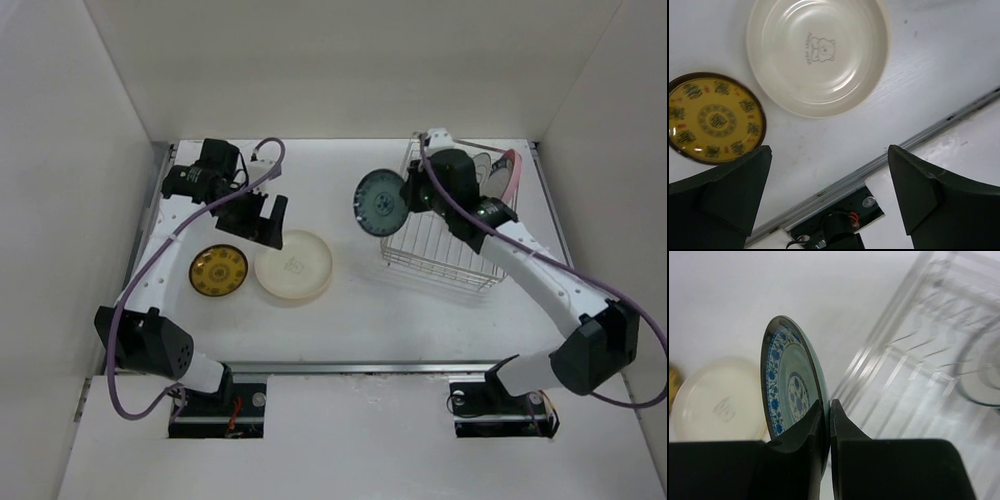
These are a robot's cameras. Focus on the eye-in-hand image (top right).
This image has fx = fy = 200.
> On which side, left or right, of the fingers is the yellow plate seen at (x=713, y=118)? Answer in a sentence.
For alignment with the yellow plate seen at (x=713, y=118), the direction of travel is left.
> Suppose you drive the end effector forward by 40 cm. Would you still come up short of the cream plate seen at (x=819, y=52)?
nope
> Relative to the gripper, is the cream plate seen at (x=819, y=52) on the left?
yep
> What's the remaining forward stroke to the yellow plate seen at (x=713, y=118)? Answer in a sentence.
Moving straight along its axis, the tool tip reaches the level of the yellow plate seen at (x=713, y=118) after 0.125 m.
